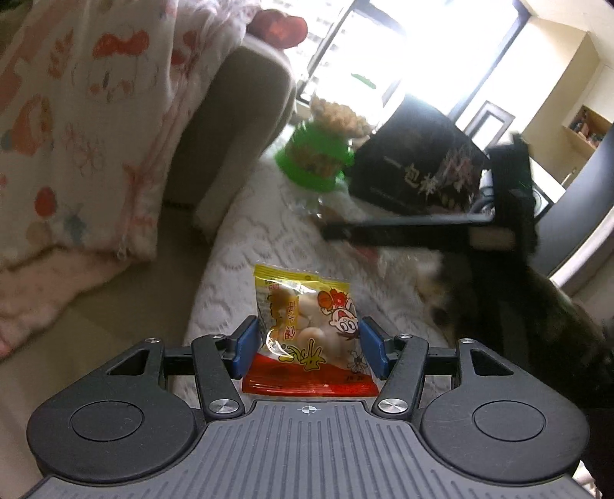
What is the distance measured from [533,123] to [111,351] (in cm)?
246.6

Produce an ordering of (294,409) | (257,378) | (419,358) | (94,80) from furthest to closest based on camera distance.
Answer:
1. (94,80)
2. (257,378)
3. (419,358)
4. (294,409)

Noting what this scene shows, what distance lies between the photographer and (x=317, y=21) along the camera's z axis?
169.6 cm

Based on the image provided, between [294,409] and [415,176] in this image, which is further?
[415,176]

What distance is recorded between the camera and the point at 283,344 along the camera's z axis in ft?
0.419

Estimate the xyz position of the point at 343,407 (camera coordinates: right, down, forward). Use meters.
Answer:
(0.009, 0.038, 0.063)

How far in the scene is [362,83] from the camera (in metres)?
0.273

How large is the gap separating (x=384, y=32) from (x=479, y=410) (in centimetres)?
255.5

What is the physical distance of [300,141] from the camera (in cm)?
31.4

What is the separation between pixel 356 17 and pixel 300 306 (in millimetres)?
2452

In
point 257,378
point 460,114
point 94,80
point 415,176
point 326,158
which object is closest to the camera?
point 257,378

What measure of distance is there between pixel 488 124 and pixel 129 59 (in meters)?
2.574

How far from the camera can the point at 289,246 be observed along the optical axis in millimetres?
245

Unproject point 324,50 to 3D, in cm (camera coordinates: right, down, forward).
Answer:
(13.4, -158.9, 184.3)

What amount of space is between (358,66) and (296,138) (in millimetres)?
2224

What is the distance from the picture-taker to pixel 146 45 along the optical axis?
0.570ft

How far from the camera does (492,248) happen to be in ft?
0.544

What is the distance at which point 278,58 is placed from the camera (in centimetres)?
26.5

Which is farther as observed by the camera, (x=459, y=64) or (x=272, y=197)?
(x=459, y=64)

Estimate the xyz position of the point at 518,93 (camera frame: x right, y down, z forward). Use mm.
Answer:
(1726, -1307, 1585)

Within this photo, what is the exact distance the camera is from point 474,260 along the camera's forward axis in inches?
6.99

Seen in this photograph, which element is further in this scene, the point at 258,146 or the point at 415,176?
the point at 415,176

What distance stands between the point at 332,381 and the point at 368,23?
2.504 meters
